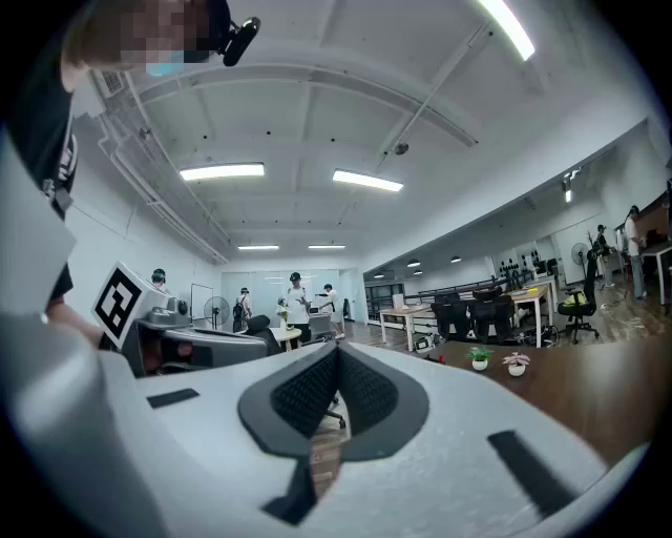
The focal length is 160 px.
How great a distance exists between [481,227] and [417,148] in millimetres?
3623

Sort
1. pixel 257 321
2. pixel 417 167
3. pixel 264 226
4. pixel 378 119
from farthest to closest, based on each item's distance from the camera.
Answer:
pixel 264 226, pixel 417 167, pixel 378 119, pixel 257 321

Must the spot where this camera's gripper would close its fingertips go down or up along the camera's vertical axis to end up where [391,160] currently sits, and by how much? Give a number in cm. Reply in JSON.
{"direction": "up", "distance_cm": 218.9}

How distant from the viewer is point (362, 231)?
21.024 feet

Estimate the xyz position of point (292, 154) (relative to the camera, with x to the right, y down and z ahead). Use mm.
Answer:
(-849, -2091, 2610)

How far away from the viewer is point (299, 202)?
4.16 meters

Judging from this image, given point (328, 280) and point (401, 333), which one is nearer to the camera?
point (401, 333)

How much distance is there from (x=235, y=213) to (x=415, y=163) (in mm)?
4909

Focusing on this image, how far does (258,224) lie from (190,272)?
2621 millimetres

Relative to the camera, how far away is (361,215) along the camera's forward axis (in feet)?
16.90

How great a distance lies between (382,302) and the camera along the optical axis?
5848 millimetres

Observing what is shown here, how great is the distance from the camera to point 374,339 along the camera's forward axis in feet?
12.39

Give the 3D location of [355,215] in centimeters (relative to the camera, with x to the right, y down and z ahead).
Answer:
(61.1, -163.1, 513.2)

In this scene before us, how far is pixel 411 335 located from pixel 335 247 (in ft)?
12.29

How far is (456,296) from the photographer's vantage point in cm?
188.1

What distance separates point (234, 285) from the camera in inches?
200.45

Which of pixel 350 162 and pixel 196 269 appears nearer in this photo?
pixel 350 162

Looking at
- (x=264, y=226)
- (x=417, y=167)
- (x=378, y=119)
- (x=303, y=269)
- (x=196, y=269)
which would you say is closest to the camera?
(x=378, y=119)

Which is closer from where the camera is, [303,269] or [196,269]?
[196,269]

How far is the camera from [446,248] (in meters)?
5.04

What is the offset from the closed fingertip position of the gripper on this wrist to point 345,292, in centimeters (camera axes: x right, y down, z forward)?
(36.5, 106.4, 619.3)

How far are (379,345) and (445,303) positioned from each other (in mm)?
1944

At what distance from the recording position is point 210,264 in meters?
4.66

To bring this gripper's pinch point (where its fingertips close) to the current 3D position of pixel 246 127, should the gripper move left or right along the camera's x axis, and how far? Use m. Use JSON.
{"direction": "left", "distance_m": 1.438}

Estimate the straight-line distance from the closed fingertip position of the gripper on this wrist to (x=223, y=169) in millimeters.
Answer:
2541

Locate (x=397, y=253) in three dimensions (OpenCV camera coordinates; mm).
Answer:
(1844, -340, 4663)

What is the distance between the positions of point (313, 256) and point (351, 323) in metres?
3.29
